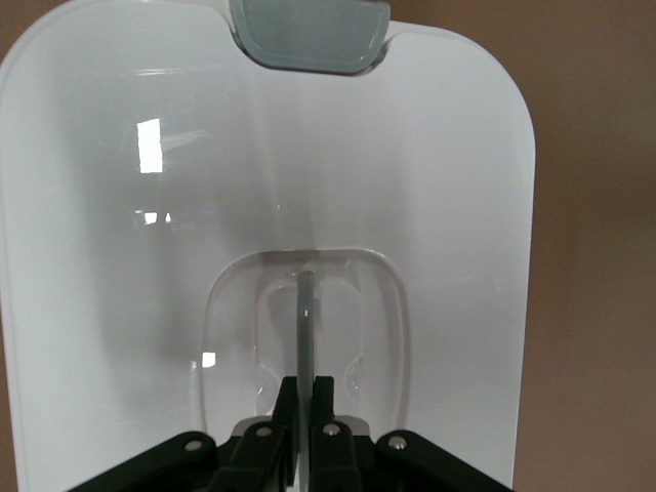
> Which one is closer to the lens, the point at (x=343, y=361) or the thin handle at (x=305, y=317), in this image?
the thin handle at (x=305, y=317)
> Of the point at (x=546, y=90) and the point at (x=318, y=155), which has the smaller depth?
the point at (x=318, y=155)
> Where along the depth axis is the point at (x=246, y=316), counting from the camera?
0.219 m
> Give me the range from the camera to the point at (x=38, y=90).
0.177 m
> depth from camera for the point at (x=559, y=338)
0.411 m
